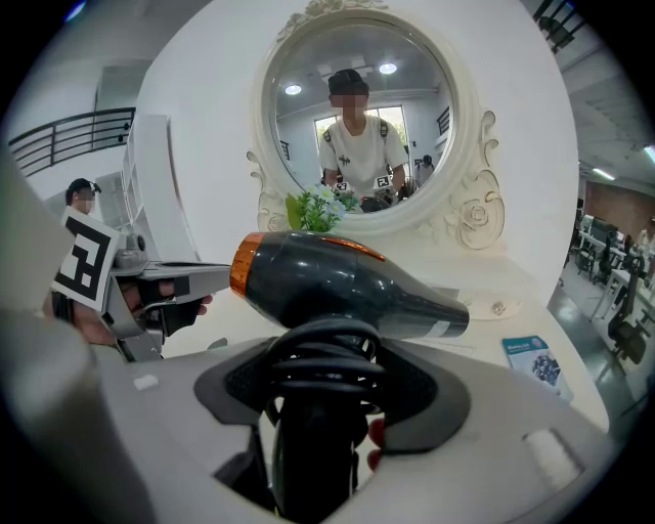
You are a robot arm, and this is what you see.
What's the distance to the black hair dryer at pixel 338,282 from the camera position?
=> 99 millimeters
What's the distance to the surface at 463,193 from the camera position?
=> 249 millimeters
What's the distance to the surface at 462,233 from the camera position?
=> 282 millimeters
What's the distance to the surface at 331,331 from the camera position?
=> 86 millimeters
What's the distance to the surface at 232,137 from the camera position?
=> 365 millimeters
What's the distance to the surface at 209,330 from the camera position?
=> 327 millimeters
